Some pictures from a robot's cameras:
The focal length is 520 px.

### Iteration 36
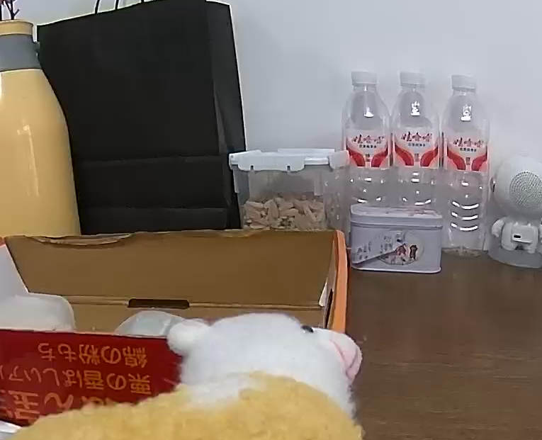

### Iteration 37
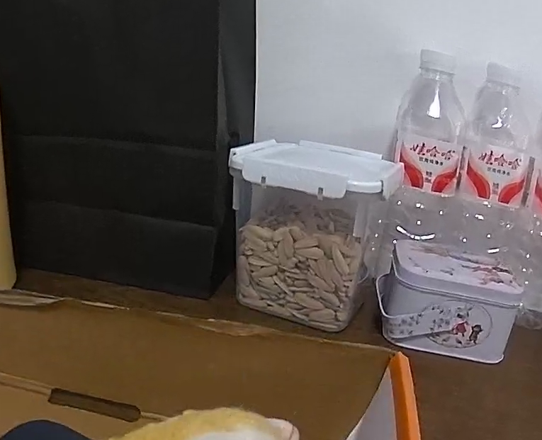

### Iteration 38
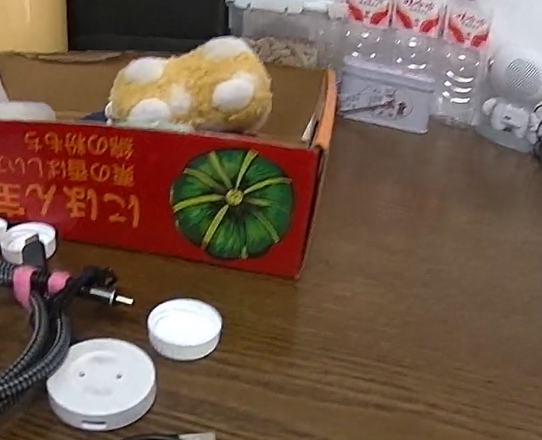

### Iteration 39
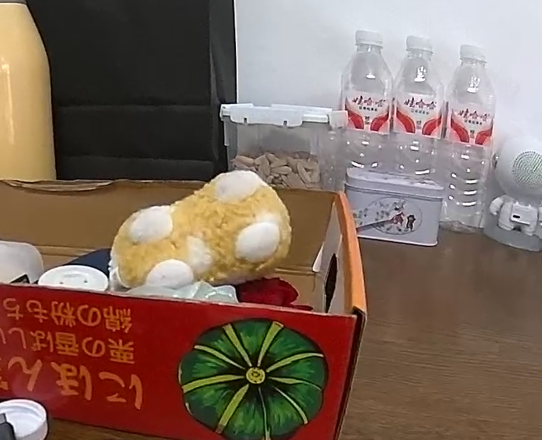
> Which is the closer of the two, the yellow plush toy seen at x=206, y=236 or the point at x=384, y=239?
Pretty sure it's the yellow plush toy seen at x=206, y=236.
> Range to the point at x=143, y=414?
The camera is 0.209 m from the point at x=143, y=414.
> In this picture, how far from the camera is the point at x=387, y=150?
It's roughly 0.608 m from the lens.
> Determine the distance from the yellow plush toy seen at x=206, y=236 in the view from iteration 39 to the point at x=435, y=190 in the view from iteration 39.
~0.335 m
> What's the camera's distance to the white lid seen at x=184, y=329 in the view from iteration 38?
0.207 m or so.
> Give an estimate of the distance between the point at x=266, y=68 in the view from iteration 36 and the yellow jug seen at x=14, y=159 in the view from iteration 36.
roughly 0.347 m
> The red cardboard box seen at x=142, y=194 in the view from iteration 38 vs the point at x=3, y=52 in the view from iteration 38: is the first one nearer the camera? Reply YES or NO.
YES.
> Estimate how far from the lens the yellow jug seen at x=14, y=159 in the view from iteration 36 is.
0.521 m.
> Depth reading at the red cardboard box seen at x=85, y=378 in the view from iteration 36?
Its depth is about 0.240 m.
